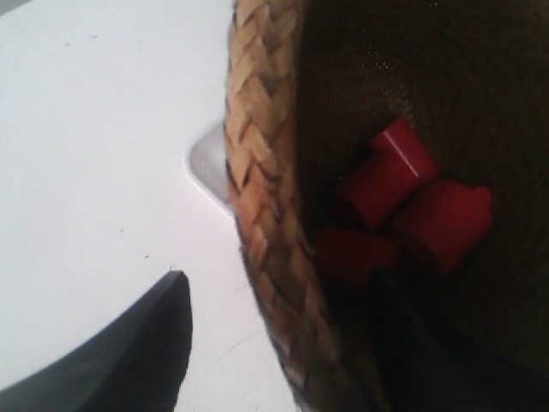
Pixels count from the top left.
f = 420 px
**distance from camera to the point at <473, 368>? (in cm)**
7 cm

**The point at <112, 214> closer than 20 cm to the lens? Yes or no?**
no

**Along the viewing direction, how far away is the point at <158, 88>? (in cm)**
41 cm

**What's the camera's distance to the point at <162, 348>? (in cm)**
9 cm

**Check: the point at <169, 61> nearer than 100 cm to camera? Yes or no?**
yes

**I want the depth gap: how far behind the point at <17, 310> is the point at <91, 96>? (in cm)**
8 cm

